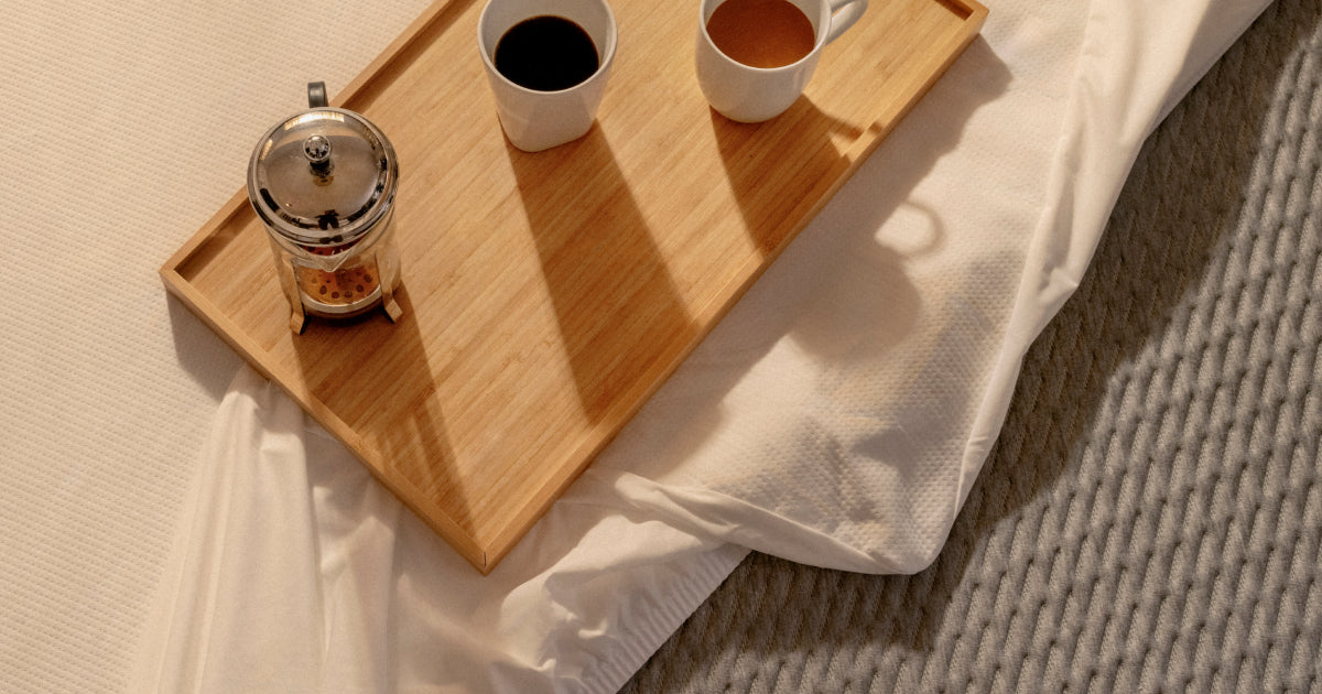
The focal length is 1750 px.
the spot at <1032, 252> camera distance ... 1213 millimetres
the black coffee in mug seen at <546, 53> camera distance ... 1109 millimetres
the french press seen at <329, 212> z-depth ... 986 millimetres
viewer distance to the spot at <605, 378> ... 1138 millimetres
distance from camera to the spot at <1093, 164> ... 1232 millimetres
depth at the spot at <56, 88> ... 1219 millimetres
